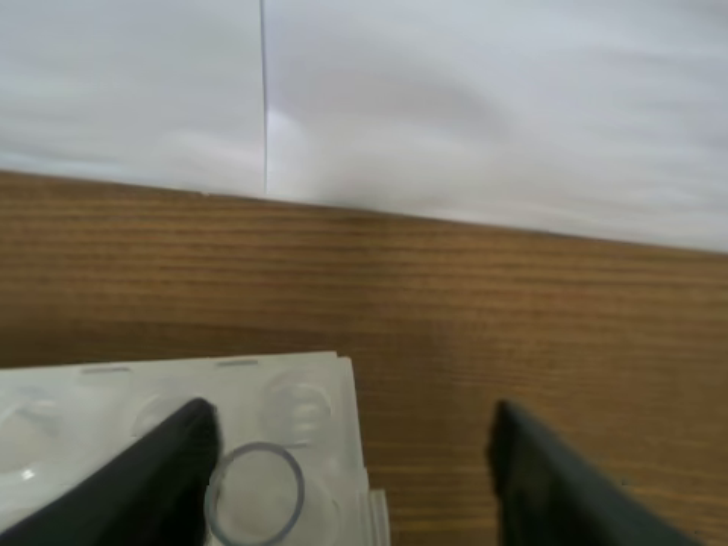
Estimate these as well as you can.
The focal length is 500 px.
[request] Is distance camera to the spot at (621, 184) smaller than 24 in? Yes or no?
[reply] Yes.
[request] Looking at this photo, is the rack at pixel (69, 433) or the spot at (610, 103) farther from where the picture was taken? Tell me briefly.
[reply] The spot at (610, 103).
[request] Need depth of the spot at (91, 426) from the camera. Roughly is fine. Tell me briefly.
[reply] Roughly 4 in from the viewpoint.
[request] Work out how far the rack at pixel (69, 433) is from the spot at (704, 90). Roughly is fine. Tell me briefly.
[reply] approx 11 in
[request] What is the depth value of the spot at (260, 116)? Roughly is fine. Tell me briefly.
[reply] Roughly 9 in from the viewpoint.
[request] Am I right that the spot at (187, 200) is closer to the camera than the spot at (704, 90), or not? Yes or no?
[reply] No.
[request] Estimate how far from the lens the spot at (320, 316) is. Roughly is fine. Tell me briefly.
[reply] About 10 in.
